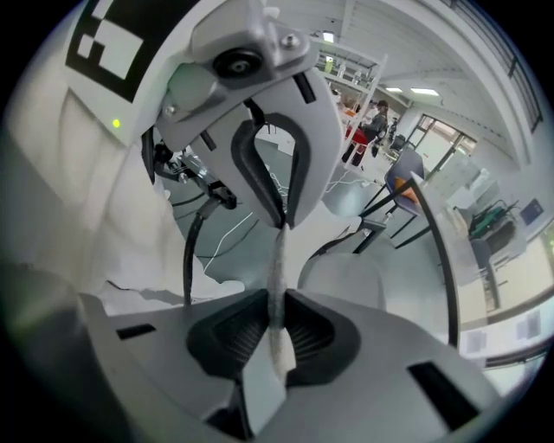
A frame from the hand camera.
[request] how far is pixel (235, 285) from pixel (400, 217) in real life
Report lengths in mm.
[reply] 2153 mm
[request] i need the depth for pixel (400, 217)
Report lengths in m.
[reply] 1.44 m
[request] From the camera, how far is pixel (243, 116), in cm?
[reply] 7 cm
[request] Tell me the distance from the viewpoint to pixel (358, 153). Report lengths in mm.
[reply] 2217 mm
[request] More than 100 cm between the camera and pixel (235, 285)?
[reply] nope
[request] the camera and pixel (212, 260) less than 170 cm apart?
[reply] yep
